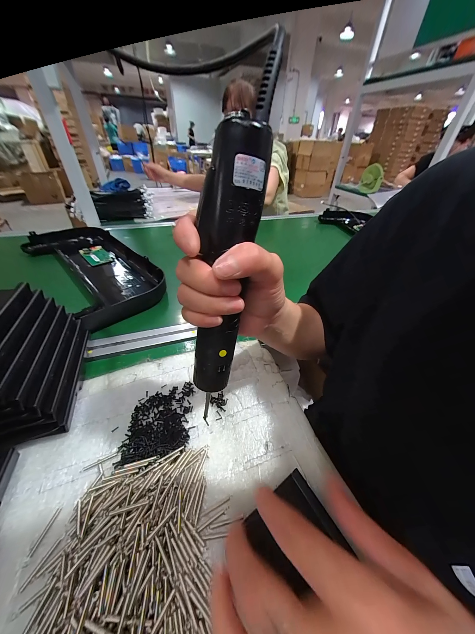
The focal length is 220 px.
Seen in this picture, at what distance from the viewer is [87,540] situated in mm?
176

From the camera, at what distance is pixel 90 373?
0.324m

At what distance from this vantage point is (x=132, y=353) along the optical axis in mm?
356

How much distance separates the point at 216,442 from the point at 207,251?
21.3 cm

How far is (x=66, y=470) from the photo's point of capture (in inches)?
8.82

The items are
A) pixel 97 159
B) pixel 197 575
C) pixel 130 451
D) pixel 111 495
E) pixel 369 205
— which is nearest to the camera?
pixel 197 575

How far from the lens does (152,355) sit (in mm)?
355

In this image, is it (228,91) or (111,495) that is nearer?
(111,495)

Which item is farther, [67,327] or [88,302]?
[88,302]

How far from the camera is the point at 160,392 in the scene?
296 mm

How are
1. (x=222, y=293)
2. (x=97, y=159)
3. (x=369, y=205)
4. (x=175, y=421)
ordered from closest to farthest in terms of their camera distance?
(x=222, y=293) < (x=175, y=421) < (x=97, y=159) < (x=369, y=205)

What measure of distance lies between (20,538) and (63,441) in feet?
0.252

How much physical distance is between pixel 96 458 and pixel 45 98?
0.851m

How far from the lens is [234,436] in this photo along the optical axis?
0.256m

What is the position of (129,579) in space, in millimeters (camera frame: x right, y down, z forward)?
(-80, 193, 160)

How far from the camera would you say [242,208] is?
13.7 cm

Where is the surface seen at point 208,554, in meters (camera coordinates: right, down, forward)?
(-0.024, 0.198, 0.182)

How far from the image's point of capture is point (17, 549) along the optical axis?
181 mm

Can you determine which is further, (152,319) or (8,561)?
(152,319)

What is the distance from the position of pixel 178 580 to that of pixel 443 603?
6.71 inches

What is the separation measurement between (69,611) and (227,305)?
24.0 centimetres

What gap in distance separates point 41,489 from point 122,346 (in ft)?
0.643

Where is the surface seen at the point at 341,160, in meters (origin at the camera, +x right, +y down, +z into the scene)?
(0.860, -1.283, 1.793)
